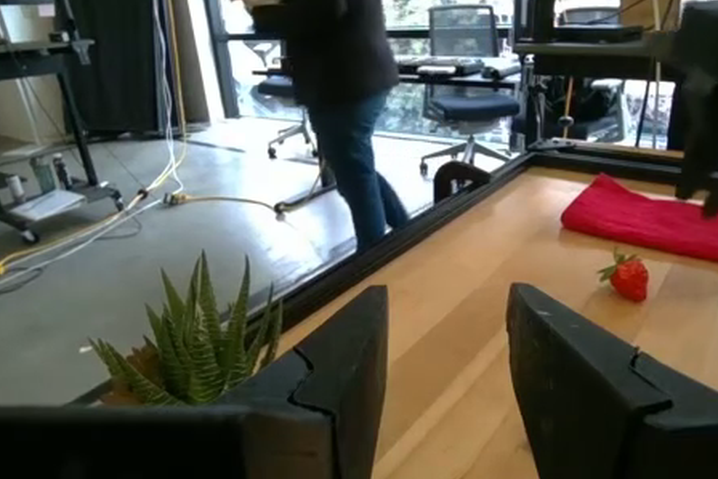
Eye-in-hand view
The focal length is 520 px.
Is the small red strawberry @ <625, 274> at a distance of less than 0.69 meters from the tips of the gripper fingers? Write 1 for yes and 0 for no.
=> 1
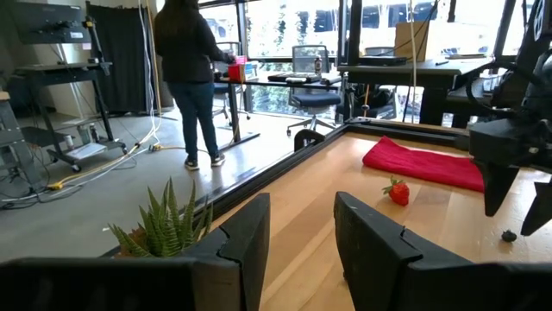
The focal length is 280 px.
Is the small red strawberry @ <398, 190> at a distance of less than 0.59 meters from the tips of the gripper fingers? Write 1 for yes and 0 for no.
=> 1
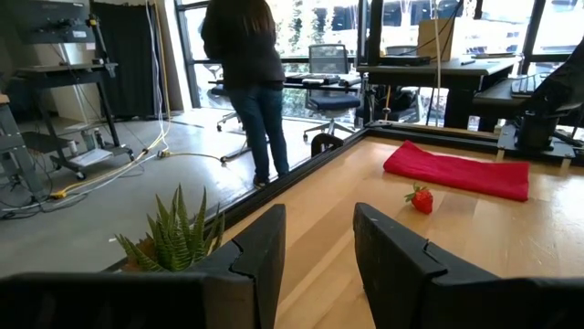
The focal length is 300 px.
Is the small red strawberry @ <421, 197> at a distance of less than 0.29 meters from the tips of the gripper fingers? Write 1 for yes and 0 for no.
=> 0
